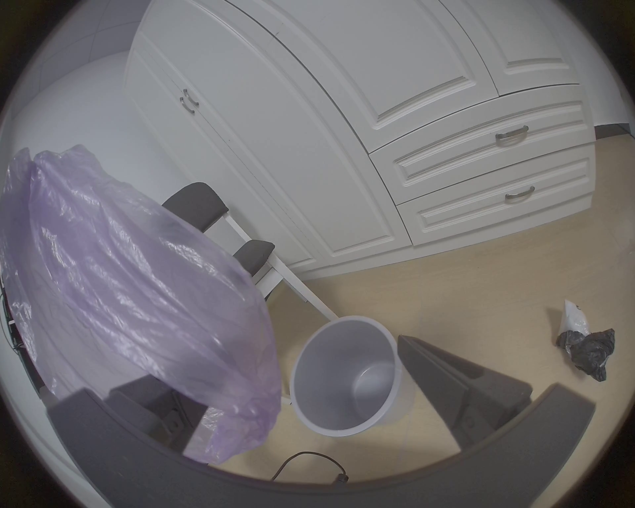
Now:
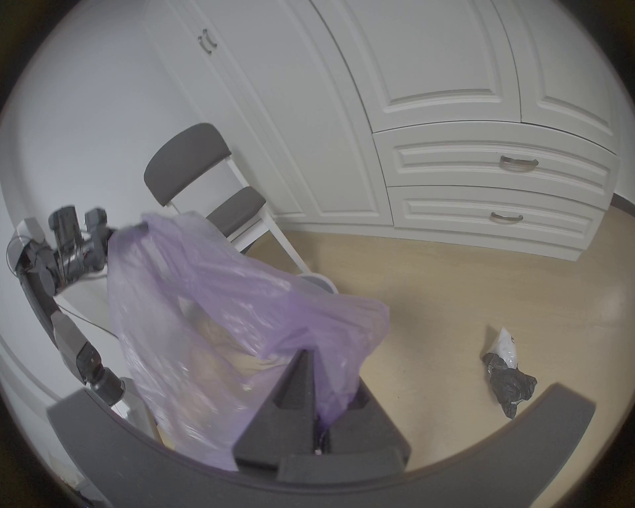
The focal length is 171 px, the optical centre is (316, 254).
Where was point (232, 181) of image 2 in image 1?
[234, 237]
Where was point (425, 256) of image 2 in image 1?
[456, 265]
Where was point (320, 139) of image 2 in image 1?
[316, 175]
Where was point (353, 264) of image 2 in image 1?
[382, 298]
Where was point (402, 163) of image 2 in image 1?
[406, 175]
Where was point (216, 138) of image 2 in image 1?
[211, 196]
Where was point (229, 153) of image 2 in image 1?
[226, 209]
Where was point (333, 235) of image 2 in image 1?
[350, 275]
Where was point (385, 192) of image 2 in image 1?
[396, 211]
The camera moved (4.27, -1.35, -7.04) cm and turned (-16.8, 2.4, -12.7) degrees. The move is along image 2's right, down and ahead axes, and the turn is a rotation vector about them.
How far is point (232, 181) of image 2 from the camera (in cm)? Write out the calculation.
Same point in image 1: (234, 237)
Lens distortion: too large to triangulate
Estimated depth: about 106.0 cm
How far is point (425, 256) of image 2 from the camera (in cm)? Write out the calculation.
Same point in image 1: (456, 265)
Lens distortion: too large to triangulate
Estimated depth: about 59.0 cm
